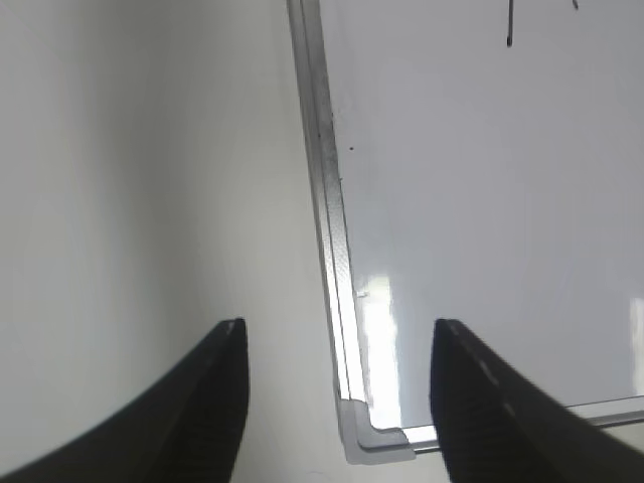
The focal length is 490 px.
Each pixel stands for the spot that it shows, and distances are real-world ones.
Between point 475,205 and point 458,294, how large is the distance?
0.203ft

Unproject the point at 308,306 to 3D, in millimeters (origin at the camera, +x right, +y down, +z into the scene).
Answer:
(-9, 56, 339)

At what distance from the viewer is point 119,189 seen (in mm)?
324

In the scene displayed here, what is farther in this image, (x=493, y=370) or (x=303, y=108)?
(x=303, y=108)

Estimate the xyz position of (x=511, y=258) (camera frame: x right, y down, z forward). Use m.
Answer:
(0.130, 0.023, 0.342)

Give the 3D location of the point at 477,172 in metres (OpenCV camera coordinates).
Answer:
(0.105, -0.035, 0.335)

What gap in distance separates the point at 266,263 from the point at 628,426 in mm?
287

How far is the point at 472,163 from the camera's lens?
334mm

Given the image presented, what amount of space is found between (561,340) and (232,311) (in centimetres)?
23.0

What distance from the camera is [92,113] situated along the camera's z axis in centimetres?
31.8

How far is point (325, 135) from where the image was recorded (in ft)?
1.070

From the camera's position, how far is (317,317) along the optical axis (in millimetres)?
340

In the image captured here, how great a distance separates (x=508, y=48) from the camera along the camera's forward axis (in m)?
0.328

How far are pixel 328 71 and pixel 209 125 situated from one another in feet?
0.278

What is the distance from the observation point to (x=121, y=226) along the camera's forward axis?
32.7 centimetres

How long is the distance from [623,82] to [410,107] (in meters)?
0.145

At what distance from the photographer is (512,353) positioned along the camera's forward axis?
0.348 metres

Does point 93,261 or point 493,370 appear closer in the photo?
point 493,370

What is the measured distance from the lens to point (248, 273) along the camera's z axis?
1.096 feet

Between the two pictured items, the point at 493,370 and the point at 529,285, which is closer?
the point at 493,370

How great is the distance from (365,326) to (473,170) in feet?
0.422
